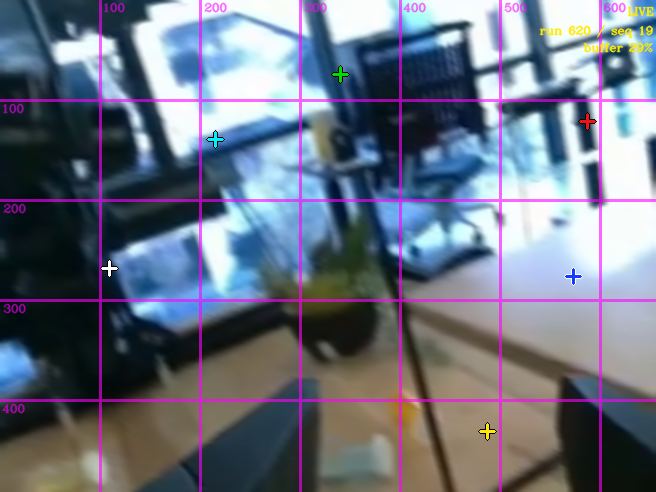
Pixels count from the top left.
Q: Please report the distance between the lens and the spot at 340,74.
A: Approximately 2.69 metres.
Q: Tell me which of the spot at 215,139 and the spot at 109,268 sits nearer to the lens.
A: The spot at 109,268.
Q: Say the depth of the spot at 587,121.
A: Approximately 3.34 metres.
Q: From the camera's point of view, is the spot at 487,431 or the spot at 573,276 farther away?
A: The spot at 487,431.
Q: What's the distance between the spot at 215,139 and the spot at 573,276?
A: Approximately 3.27 metres.
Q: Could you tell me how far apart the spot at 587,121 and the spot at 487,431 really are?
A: Approximately 3.22 metres.
